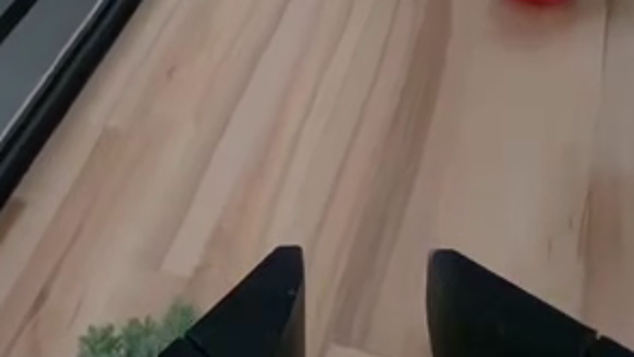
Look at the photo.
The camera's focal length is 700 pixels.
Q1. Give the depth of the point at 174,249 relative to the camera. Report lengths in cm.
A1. 45.7 cm

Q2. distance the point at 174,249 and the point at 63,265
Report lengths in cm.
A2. 7.3 cm

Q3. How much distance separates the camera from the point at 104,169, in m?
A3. 0.504 m

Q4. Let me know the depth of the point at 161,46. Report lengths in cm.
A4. 58.0 cm

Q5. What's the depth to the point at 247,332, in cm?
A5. 7.6 cm

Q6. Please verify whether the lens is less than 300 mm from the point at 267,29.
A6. nope

